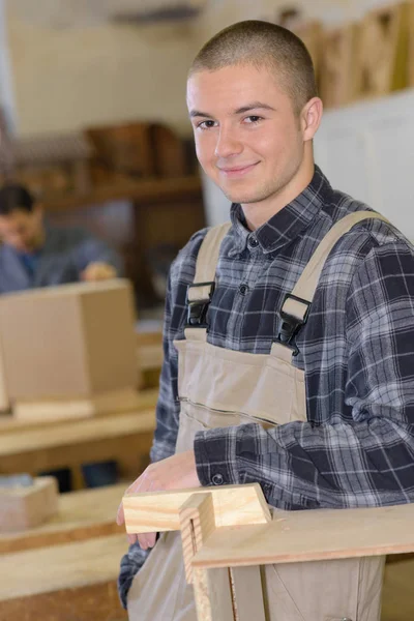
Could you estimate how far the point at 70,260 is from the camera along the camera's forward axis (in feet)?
15.1

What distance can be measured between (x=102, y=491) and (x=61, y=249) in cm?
246

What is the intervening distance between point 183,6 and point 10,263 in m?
3.08

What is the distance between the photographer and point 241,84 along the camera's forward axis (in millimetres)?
1520

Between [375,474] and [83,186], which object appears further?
[83,186]

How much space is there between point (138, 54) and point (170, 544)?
5.94m

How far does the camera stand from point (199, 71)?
157 cm

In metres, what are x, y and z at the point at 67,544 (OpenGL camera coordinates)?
(-0.31, -0.53, -2.19)

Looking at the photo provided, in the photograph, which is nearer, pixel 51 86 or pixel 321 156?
pixel 321 156

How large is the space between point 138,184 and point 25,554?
502 cm

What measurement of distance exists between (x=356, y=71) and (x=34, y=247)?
1.70 metres

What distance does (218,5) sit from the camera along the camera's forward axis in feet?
22.0

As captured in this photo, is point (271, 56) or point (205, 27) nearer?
point (271, 56)

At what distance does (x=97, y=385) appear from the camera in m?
3.22

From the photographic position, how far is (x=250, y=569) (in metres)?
1.27

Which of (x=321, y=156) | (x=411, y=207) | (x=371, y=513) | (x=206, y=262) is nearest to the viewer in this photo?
(x=371, y=513)

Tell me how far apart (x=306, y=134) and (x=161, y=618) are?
814 mm

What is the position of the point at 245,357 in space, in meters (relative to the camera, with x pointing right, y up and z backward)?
(0.06, -0.07, -1.54)

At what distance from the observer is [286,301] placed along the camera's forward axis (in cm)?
149

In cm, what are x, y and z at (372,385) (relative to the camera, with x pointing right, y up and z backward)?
(23, -11, -137)

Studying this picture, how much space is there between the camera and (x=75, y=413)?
325 centimetres

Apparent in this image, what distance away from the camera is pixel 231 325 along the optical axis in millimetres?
1613

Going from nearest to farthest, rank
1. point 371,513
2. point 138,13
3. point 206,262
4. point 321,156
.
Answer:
point 371,513 < point 206,262 < point 321,156 < point 138,13
